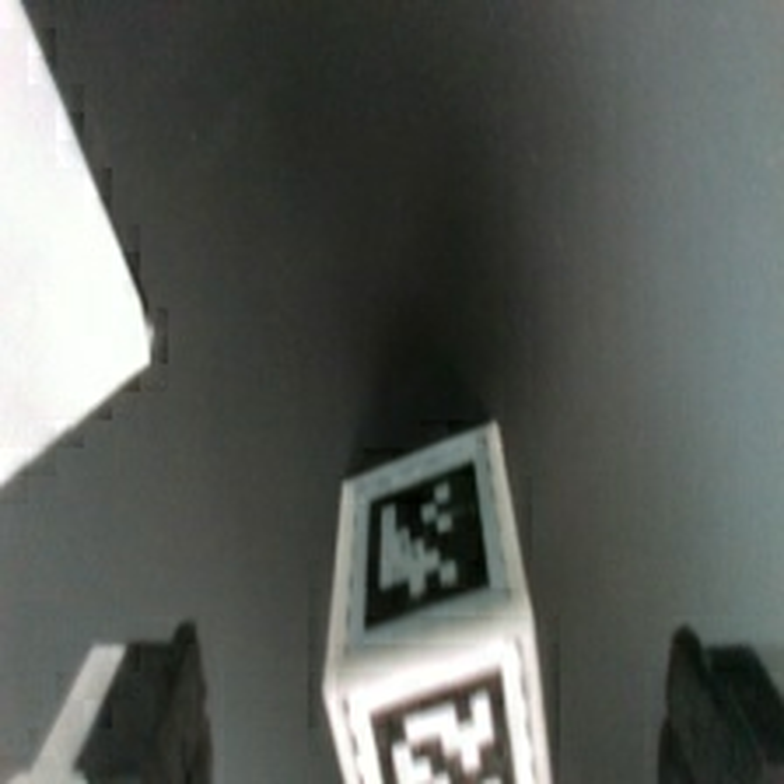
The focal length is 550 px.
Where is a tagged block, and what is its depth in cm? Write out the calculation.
Pixel: (432, 677)
Endpoints: (329, 624), (530, 602)
Size in the image = √((530 − 329)² + (624 − 602)²) = 202 px
Real size ≈ 3.1 cm
Depth = focal length × real size ÷ size in the image = 550 × 3.1 ÷ 202 = 8.4 cm
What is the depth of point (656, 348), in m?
0.100
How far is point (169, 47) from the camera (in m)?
0.088
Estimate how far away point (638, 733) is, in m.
0.123
